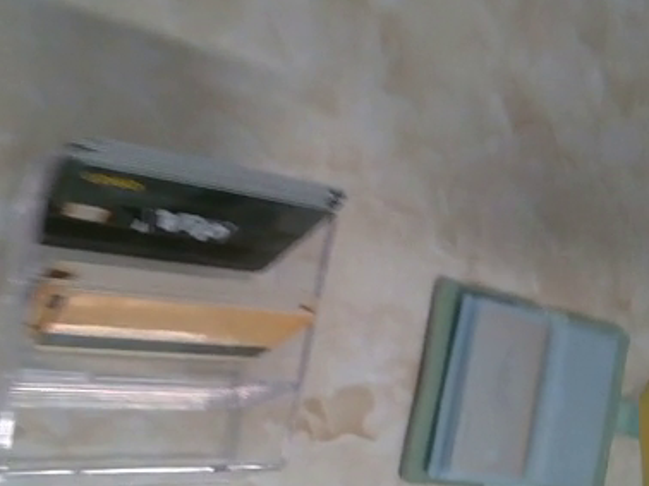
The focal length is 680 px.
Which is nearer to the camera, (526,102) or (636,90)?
(526,102)

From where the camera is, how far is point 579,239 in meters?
0.413

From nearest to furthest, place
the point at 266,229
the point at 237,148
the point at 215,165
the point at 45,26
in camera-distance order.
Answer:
1. the point at 215,165
2. the point at 266,229
3. the point at 45,26
4. the point at 237,148

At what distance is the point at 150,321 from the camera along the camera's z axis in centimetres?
21.8

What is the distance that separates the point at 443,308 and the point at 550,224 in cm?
9.5

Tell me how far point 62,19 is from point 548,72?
0.269 metres

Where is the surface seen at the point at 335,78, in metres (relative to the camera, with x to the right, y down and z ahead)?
(0.005, -0.076, 0.322)

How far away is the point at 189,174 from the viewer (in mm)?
197

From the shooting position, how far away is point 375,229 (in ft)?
1.089

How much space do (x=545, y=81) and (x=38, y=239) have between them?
29.9 cm

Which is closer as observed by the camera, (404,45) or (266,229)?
(266,229)

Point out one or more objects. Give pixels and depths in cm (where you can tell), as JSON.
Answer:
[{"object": "orange-and-black card", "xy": [177, 224], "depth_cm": 21.8}, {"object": "clear plastic box", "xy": [150, 428]}]

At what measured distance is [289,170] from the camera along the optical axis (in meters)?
0.307

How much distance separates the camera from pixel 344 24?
0.325 m

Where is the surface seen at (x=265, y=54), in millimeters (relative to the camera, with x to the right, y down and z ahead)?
(-26, -83, 302)

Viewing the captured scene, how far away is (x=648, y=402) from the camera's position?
0.770ft

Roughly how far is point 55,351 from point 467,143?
23.2 centimetres

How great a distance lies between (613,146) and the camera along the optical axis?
0.431 m
